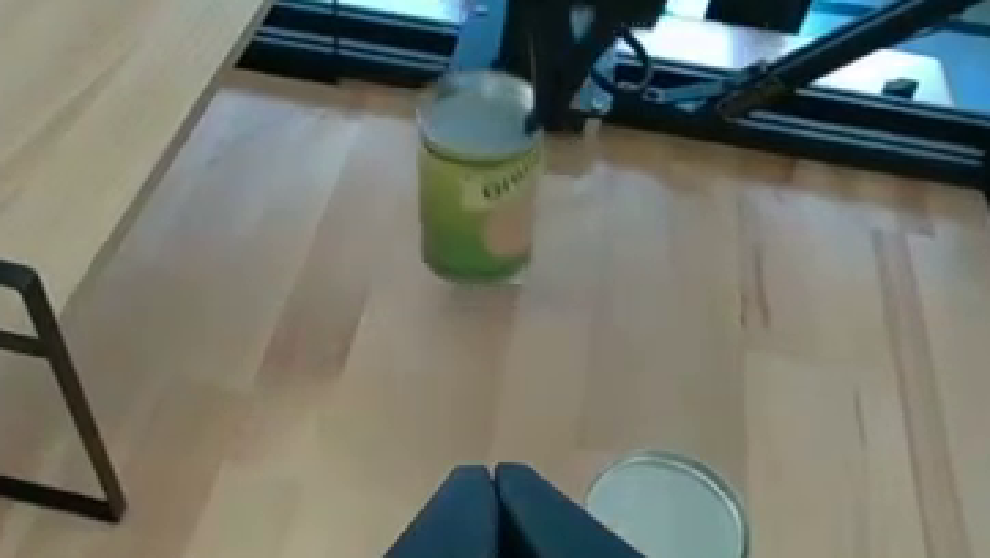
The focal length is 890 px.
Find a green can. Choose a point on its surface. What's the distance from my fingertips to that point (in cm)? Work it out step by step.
Where the fingertips would meet: at (483, 502), depth ≈ 11.0 cm
Green can: at (482, 157), depth ≈ 47.1 cm
Forward = object depth − fingertip depth = 47.1 − 11.0 = 36.1 cm
Right of the fingertips ≈ 3.3 cm
Down from the fingertips ≈ -12.0 cm
Distance = √(forward² + right² + down²) = √(36.1² + 3.3² + (-12.0)²) = 38.2 cm
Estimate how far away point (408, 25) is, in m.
0.733
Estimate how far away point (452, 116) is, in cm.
48.3
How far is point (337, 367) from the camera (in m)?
0.524
